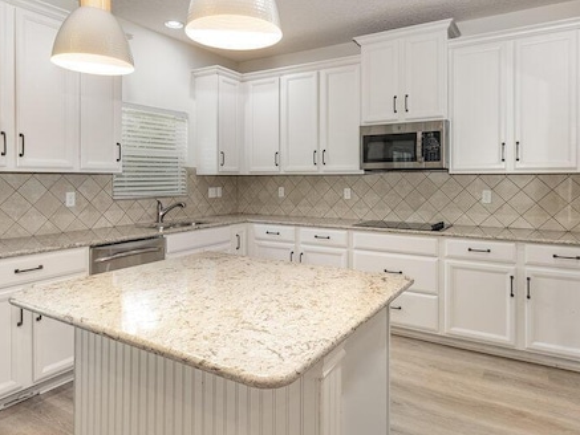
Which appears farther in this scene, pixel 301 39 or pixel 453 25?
pixel 301 39

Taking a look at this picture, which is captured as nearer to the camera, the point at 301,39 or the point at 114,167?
the point at 114,167

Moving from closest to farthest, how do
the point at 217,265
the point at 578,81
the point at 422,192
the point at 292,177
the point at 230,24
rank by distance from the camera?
the point at 230,24 → the point at 217,265 → the point at 578,81 → the point at 422,192 → the point at 292,177

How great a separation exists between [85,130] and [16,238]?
0.90 metres

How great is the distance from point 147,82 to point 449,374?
352 cm

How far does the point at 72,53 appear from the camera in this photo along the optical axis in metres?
1.55

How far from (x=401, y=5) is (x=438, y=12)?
1.24 feet

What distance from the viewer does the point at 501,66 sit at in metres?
3.25

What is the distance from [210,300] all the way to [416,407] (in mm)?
1670

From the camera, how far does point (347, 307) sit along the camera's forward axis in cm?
142

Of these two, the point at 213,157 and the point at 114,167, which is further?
the point at 213,157

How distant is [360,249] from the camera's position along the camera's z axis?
146 inches

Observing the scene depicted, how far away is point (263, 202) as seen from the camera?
4992 mm

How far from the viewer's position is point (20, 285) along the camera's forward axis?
2.50 meters

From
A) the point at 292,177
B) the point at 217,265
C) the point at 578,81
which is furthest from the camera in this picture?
the point at 292,177

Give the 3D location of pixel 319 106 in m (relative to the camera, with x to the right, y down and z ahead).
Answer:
(0.29, -1.11, 4.15)

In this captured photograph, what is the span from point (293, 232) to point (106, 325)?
2.90 m

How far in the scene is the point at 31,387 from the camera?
2.63m

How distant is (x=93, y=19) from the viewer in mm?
1559

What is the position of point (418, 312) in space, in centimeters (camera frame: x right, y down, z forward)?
(106, 77, 349)

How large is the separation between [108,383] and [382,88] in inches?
123

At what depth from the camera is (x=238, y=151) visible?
15.2ft

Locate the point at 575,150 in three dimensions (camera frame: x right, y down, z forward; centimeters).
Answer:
(209, -49, 305)
